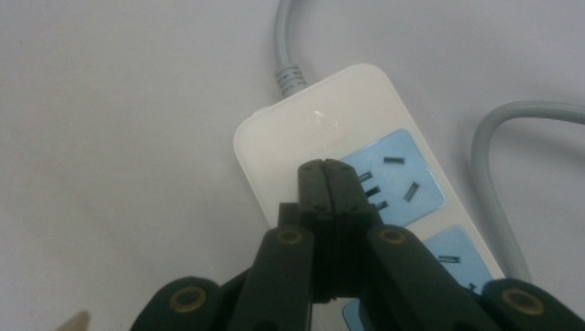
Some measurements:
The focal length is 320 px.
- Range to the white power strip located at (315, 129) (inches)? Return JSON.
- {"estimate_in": 5.0}
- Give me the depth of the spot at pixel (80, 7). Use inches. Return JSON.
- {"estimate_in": 6.9}
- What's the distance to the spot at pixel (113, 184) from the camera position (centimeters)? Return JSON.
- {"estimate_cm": 16.1}
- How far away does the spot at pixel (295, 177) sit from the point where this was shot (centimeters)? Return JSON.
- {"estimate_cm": 12.5}
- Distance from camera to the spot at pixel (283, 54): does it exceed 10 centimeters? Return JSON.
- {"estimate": true}
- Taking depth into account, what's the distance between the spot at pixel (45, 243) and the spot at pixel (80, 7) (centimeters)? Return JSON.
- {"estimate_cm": 12.8}
